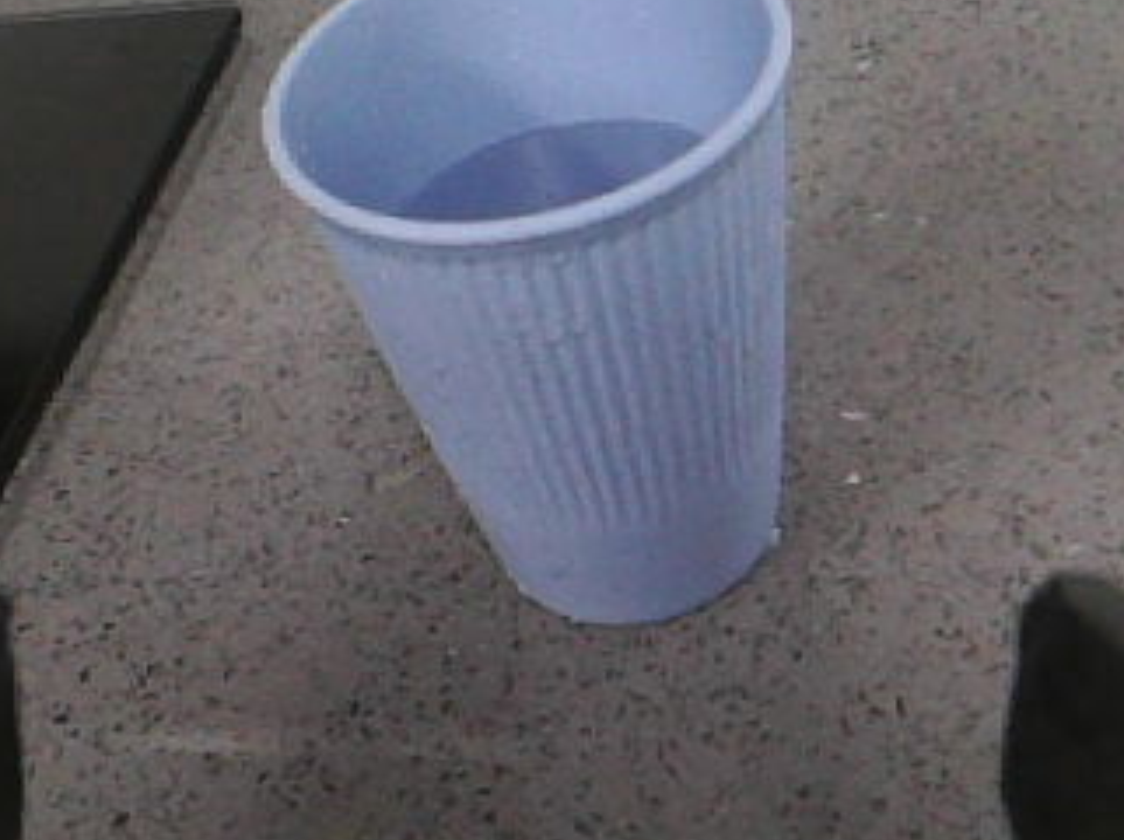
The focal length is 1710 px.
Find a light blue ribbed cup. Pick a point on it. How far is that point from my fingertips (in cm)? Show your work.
Where the fingertips would meet: pixel (541, 708), depth ≈ 11.7 cm
Light blue ribbed cup: pixel (530, 131), depth ≈ 31.1 cm
Forward = object depth − fingertip depth = 31.1 − 11.7 = 19.4 cm
Right of the fingertips ≈ -0.1 cm
Down from the fingertips ≈ -5.2 cm
Straight-line distance = √(forward² + right² + down²) = √(19.4² + (-0.1)² + (-5.2)²) = 20.1 cm
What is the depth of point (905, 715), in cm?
28.7
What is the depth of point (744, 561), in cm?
31.1
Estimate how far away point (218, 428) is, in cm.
37.3
